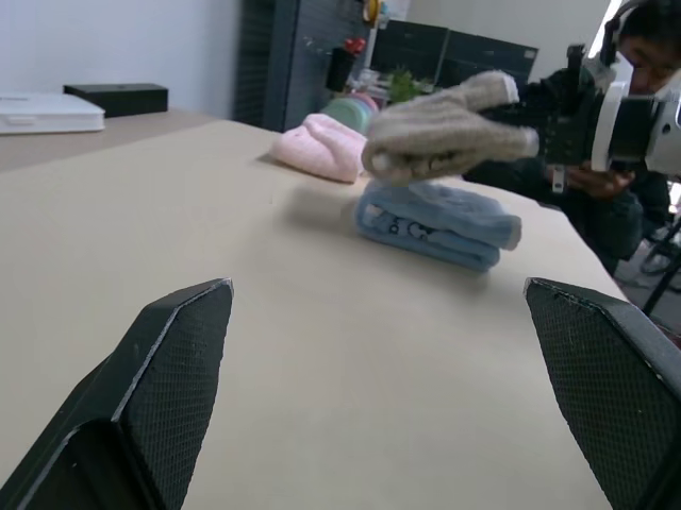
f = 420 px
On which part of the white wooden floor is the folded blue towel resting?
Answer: The folded blue towel is resting on a beige tabletop, not on a white wooden floor.
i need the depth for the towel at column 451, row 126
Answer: about 32.1 cm
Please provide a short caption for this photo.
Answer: Robot gripper handling towels on a table
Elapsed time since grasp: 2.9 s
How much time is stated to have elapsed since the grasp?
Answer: 2.9 s
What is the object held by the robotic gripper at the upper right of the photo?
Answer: A beige or brownish towel
